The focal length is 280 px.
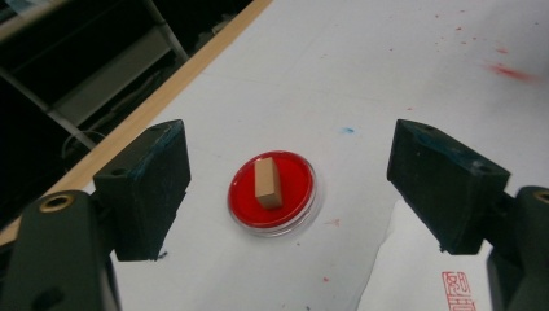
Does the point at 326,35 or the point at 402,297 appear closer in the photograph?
the point at 402,297

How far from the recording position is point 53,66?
1317 millimetres

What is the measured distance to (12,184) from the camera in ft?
4.294

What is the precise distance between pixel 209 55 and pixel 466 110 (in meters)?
0.408

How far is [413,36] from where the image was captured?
32.6cm

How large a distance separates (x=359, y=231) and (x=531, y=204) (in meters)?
0.150

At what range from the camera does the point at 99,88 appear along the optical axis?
149.7 centimetres

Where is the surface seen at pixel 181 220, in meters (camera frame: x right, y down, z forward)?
(-0.088, 0.062, 0.267)

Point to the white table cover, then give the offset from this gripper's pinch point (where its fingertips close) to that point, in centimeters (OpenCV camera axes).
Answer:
[363,71], offset (9.5, -9.0, 21.0)

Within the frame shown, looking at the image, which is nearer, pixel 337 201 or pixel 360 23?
pixel 337 201

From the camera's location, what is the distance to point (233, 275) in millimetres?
217

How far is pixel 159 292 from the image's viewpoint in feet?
0.748

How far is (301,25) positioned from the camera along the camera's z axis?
17.01 inches

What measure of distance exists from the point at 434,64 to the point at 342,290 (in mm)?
242

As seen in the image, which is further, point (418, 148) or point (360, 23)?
point (360, 23)

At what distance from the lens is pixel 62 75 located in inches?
53.28

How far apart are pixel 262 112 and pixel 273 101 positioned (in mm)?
19

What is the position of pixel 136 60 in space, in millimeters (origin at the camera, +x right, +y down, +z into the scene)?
(-791, -547, 1601)
